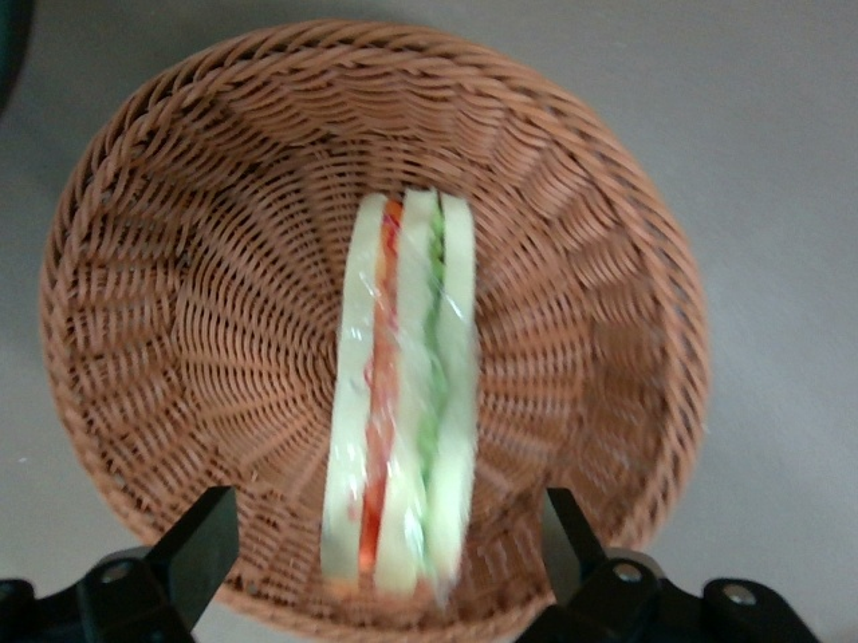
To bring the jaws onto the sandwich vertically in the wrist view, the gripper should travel 2.4 cm up.
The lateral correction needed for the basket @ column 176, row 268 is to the left.
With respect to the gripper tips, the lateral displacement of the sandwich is 0.2 cm to the right.
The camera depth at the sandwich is 17.8 cm.
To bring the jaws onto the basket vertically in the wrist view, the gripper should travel 6.5 cm up.
